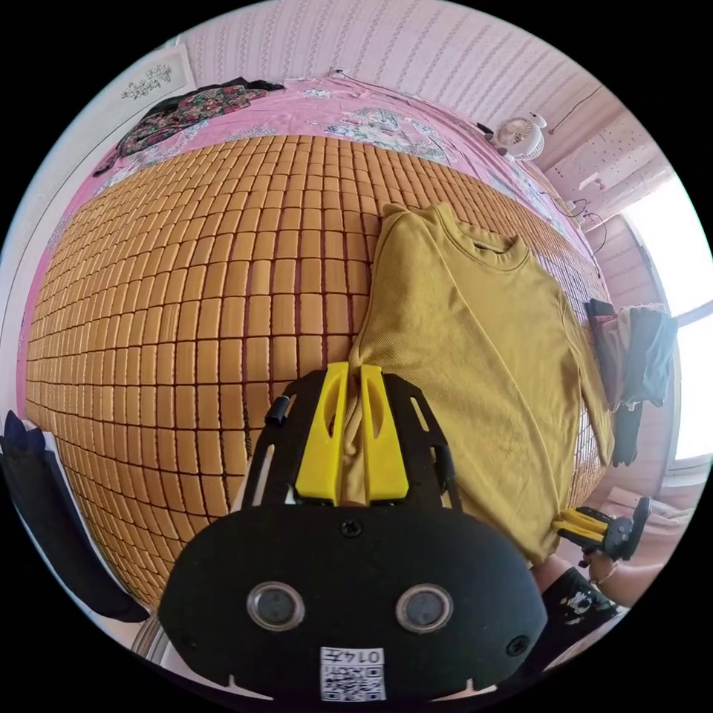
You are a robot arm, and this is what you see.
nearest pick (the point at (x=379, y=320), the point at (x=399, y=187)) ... point at (x=379, y=320)
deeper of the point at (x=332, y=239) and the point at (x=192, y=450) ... point at (x=332, y=239)
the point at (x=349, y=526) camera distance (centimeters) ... 4.9
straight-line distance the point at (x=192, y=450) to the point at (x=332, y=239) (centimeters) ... 25.3
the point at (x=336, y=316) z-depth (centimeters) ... 19.2
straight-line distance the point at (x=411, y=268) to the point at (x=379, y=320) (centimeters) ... 6.6
